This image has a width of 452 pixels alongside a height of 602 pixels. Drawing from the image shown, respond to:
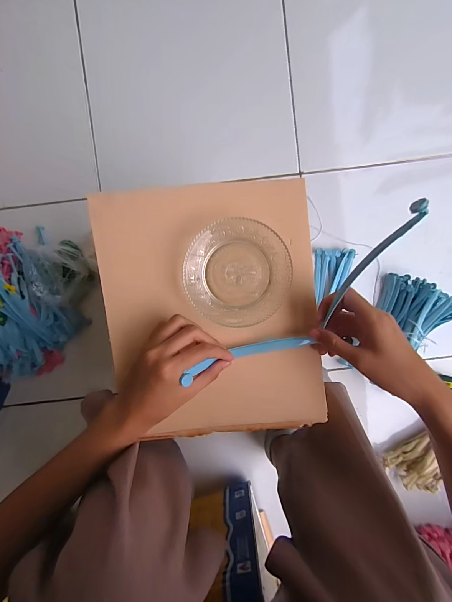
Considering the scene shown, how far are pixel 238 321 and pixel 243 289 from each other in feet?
0.122

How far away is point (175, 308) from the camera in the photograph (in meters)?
0.326

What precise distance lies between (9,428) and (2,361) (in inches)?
11.61

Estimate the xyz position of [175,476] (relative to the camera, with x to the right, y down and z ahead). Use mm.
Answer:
(-50, 175, 280)

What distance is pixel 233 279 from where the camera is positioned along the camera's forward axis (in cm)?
31.3

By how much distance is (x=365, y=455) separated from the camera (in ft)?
0.929

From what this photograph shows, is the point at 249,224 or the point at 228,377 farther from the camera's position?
the point at 228,377

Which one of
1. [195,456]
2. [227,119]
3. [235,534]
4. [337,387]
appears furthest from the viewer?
[227,119]

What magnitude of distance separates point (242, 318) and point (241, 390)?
9.7 centimetres

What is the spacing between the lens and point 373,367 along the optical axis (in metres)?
0.249

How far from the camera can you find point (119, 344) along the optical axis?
323 millimetres

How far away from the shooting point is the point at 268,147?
0.669m

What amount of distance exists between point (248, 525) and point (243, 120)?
31.88 inches

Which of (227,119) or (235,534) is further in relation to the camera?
(227,119)

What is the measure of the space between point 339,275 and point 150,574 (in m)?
0.514

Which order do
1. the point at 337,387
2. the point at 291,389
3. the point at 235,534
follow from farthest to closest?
1. the point at 235,534
2. the point at 337,387
3. the point at 291,389

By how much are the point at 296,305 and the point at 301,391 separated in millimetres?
101

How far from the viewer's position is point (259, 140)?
0.664 m

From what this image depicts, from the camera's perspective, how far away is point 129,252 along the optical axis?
12.52 inches

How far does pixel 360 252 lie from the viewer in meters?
0.564

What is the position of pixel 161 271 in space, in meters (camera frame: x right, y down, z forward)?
(-0.074, -0.034, 0.324)

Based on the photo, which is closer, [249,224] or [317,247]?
[249,224]

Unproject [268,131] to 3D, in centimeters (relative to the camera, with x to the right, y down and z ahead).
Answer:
(9.9, -39.3, 64.6)
